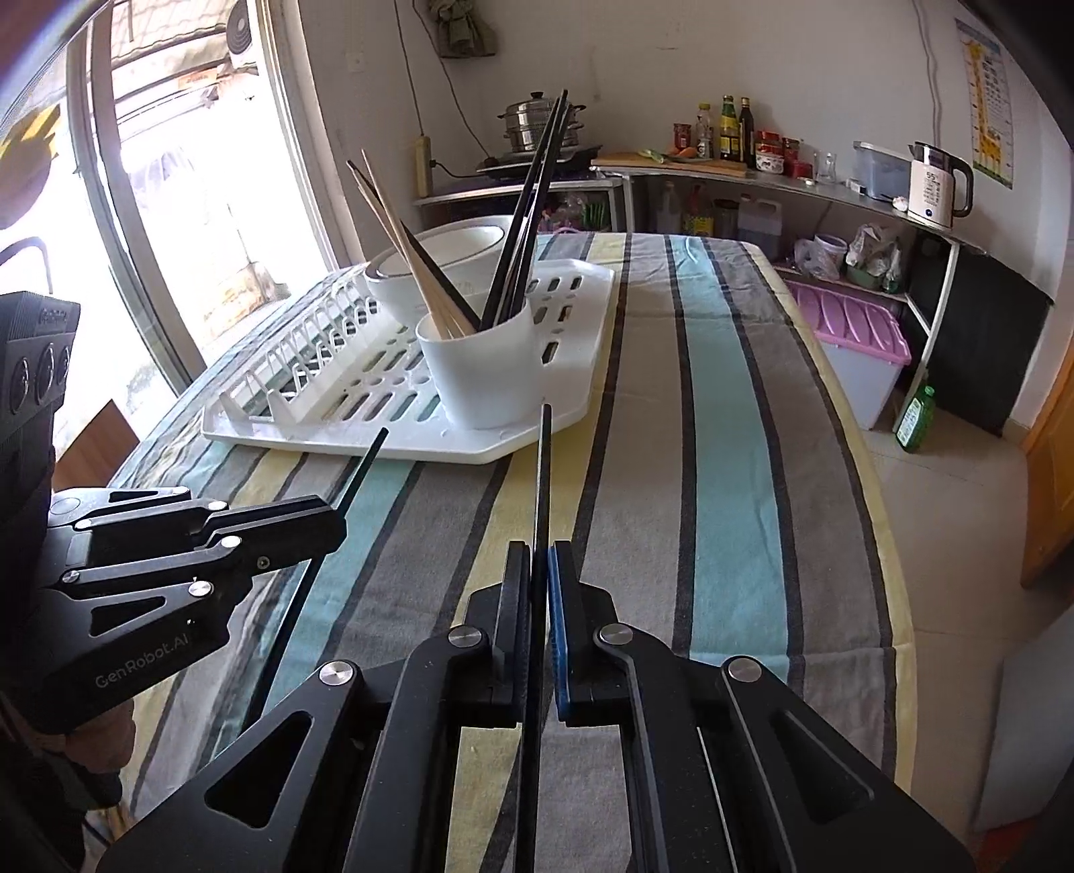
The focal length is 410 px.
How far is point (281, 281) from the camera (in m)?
2.57
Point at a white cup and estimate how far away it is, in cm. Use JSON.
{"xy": [486, 377], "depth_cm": 21.7}
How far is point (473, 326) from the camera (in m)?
0.24
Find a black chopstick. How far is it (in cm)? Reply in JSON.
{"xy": [427, 258], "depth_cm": 23.6}
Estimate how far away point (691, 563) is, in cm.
17.3
